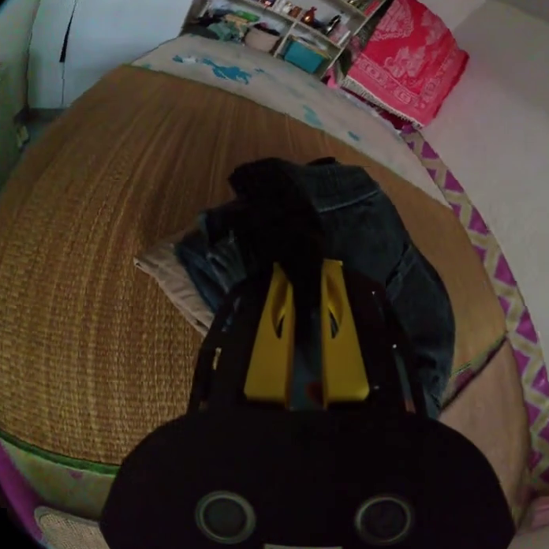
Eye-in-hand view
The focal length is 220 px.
Q1. So which is further, the point at (343,77) or the point at (237,159)?
A1. point at (343,77)

Q2. So which is further, the point at (386,91) or the point at (397,196)?
A2. point at (386,91)

Q3. So which is further, the point at (490,205) or the point at (376,110)?
A3. point at (376,110)

Q4. Would the point at (477,134) be more than 0.61 m from the camera in this shot? True or false?
A4. True

Q5. Tell me how far it is between the point at (397,196) and the point at (386,91). Give it in m. Just the number.
A5. 1.76

Q6. Find the distance between the point at (477,134) and the point at (343,77). Give it in m. Just the number.
A6. 1.45

Q7. Let me check the distance from the point at (490,205) to the point at (237,159). Give it in m. Just the number.
A7. 2.12

